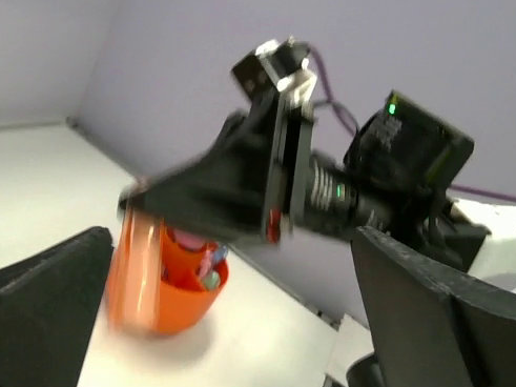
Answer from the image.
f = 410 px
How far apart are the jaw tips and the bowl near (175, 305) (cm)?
37.0 cm

